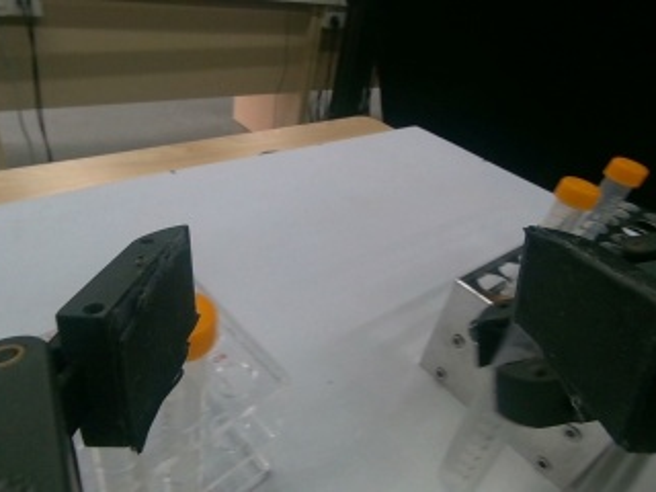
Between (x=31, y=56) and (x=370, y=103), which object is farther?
(x=370, y=103)

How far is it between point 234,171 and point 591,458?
385 millimetres

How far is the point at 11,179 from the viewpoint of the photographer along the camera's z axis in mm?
423

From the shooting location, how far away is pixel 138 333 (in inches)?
2.84

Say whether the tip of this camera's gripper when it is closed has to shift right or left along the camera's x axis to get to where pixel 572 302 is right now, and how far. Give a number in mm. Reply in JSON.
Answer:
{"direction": "right", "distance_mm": 40}

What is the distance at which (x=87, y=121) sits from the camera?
6.756 ft

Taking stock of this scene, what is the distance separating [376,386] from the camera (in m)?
0.277

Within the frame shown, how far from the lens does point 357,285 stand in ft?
1.158

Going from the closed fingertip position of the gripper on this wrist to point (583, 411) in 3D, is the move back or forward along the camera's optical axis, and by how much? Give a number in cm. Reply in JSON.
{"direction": "forward", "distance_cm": 1.8}

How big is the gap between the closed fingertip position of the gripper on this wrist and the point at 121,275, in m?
0.054

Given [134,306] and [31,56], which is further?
[31,56]

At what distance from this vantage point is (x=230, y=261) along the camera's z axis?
1.147 ft

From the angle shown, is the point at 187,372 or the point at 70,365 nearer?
the point at 70,365

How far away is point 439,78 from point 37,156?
4.316 feet

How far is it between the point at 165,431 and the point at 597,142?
1.120m

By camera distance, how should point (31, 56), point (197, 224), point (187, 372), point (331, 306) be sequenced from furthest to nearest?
1. point (31, 56)
2. point (197, 224)
3. point (331, 306)
4. point (187, 372)

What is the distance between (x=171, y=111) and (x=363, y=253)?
224.0 cm

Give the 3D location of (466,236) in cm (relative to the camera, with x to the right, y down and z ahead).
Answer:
(13.6, -0.9, 44.6)

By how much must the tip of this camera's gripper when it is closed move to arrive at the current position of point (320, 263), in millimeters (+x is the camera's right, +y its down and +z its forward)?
(-11, 12, 257)

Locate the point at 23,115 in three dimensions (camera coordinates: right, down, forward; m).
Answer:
(-0.944, -0.404, 1.333)

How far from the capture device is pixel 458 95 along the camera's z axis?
1293 mm

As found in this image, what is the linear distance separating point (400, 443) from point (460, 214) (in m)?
0.292

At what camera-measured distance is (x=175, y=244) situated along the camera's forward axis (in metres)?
0.092

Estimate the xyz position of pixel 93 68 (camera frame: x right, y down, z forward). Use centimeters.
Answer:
(-73.6, -55.6, 135.8)

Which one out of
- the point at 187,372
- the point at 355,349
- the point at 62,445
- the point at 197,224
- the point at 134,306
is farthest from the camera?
the point at 197,224

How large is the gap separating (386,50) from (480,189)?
1.127 meters

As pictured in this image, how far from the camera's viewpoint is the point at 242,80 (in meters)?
1.681
